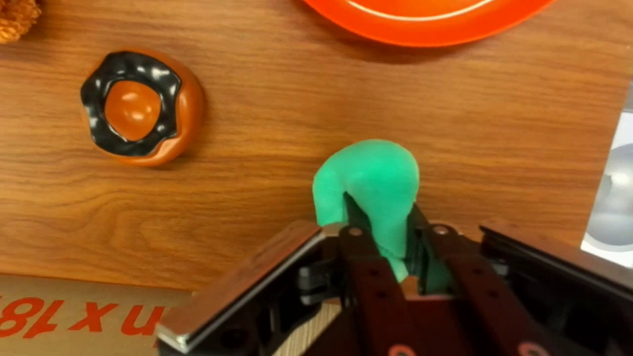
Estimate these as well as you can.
the point at (394, 173) or the point at (493, 278) farther away = point at (394, 173)
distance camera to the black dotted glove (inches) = Not in the image
can see the green toy = Yes
Euclidean distance the point at (250, 179) to the point at (455, 254) (inches) = 5.3
